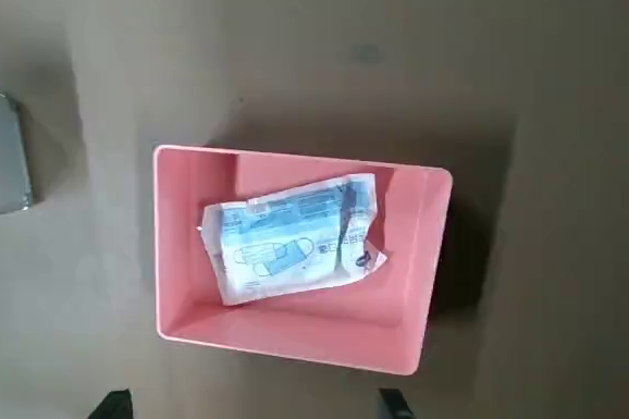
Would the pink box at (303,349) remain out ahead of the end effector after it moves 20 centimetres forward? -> Yes.
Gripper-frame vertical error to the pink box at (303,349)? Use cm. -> Down: 11.6 centimetres.
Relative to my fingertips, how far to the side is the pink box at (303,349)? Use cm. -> Right: 3.3 centimetres.
